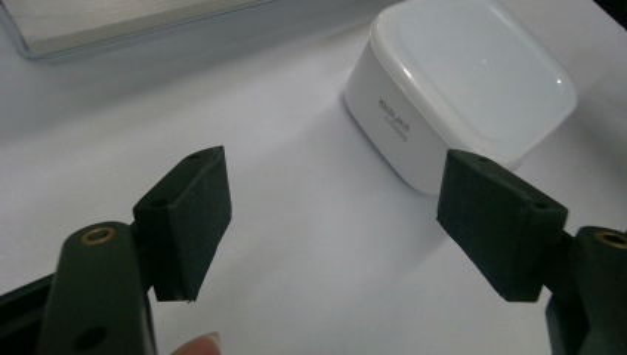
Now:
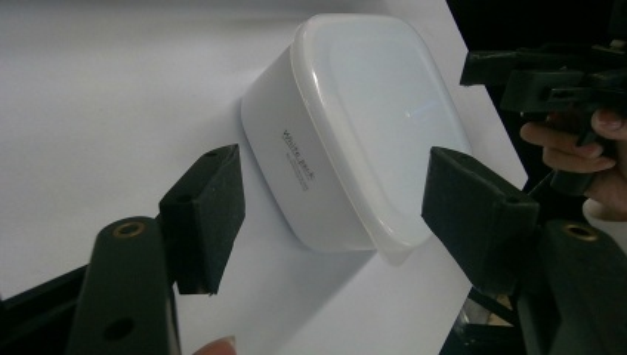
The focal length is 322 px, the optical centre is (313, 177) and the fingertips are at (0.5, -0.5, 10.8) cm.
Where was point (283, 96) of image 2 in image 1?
[373, 74]
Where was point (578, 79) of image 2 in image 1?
out of view
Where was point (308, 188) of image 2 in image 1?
[407, 138]
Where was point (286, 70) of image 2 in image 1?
[371, 57]
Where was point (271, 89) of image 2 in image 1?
[363, 72]
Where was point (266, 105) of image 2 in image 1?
[362, 85]
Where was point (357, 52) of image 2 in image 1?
[425, 25]
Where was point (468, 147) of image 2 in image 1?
[564, 73]
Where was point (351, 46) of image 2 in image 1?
[418, 22]
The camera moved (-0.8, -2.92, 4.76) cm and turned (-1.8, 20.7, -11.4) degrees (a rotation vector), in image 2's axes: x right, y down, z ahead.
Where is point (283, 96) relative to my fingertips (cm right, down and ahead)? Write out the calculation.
In image 1: (373, 74)
Lens distortion: small
Without the rotation = (373, 74) rotated by (1.8, -20.7, 11.4) degrees = (277, 66)
Disparity in y = 66 - 96 = -30 px
Pixels from centre = 66 - 177 = -111 px
Depth = (focal length * move down - pixels from centre * move ahead) / disparity = (322 * (-2.92) - (-111) * 4.76) / (-30) = (-940.24 - (-528.36)) / (-30) = -411.88 / (-30) = 13.7 cm
Right of the camera = (x - centre x) * depth / focal length = (283 - 313) * 13.7 / 322 = -1.3 cm
Down from the camera = (y - centre y) * depth / focal length = (96 - 177) * 13.7 / 322 = -3.4 cm
Offset = (right, down, depth) - fingertips = (-1.3, -3.4, 13.7) - (0.5, -0.5, 10.8) = (-1.8, -2.9, 2.9) cm
Between the fingers? no
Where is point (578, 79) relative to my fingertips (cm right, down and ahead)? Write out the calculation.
In image 1: out of view, so can't triangulate
Depth ~ 18.7 cm
Right of the camera ~ 15.6 cm
Down from the camera ~ -5.8 cm
Offset = (right, down, depth) - fingertips = (15.6, -5.8, 18.7) - (0.5, -0.5, 10.8) = (15.1, -5.3, 7.9) cm
Between the fingers? no
